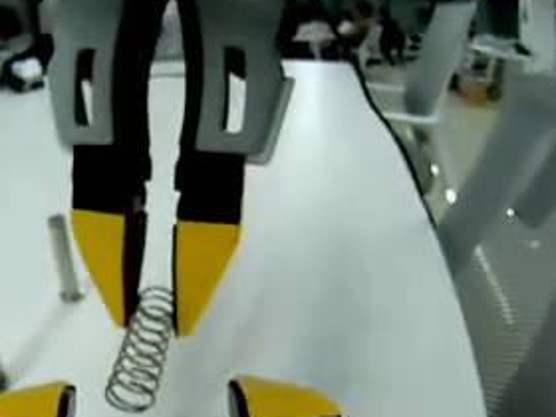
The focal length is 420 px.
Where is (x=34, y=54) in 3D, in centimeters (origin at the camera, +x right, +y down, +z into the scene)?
(-75.0, -50.0, 111.5)

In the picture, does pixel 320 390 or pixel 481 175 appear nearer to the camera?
pixel 320 390

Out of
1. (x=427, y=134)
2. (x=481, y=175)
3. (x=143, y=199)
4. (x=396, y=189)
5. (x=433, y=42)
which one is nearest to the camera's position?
(x=143, y=199)

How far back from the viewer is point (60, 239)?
0.720 feet

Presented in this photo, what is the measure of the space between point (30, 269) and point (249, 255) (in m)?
0.161

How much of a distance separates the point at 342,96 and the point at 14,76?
0.934 m

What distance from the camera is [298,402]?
0.097 meters

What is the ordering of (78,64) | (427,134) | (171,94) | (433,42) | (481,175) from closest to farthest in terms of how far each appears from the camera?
(78,64) → (481,175) → (171,94) → (427,134) → (433,42)

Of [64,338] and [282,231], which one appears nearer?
[64,338]

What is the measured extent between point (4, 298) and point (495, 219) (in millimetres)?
370

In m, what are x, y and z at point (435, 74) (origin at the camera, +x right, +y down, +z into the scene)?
(0.476, -0.362, 1.119)

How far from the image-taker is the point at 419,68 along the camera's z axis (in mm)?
1262

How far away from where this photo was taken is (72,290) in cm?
23.5

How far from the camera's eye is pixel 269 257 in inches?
12.01

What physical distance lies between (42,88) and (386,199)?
3.676 ft

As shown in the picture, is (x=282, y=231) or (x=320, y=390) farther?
(x=282, y=231)

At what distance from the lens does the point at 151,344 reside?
144 mm

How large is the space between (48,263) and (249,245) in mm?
152

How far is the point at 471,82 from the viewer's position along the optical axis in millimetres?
4677

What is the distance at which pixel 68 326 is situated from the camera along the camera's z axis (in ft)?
0.710

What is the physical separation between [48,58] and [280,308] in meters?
1.240

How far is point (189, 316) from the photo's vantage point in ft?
0.457

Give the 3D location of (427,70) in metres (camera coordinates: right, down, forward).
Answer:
(0.481, -0.397, 1.192)
